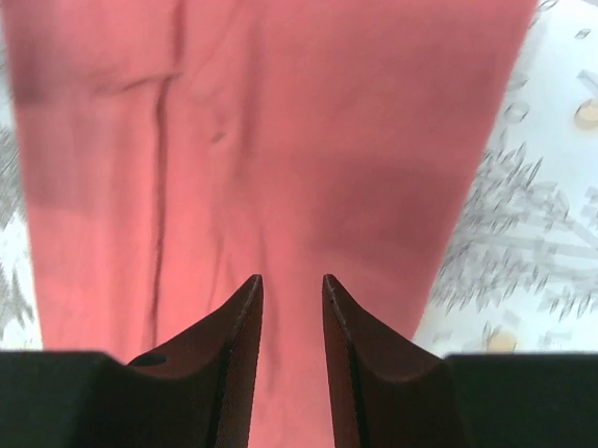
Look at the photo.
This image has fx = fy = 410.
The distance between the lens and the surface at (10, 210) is 289 mm.
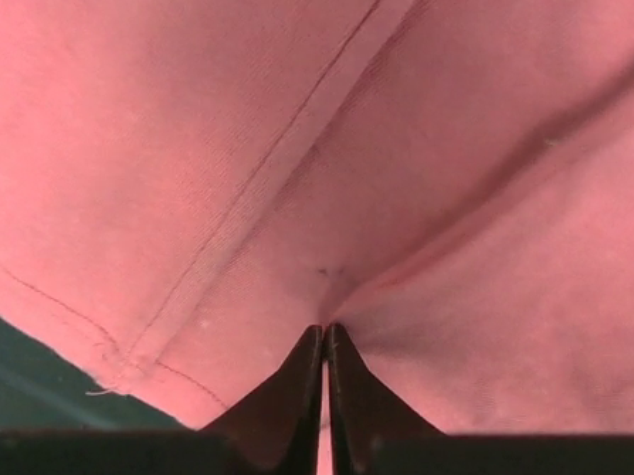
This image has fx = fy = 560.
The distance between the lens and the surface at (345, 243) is 129 mm.
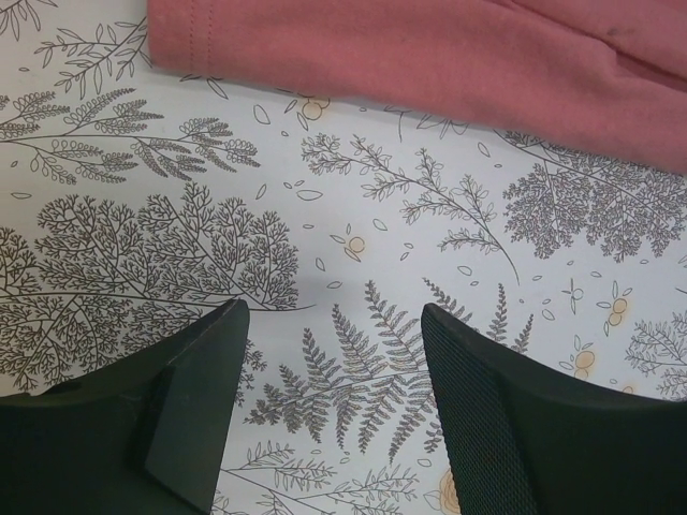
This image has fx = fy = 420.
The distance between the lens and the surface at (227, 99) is 171 mm.
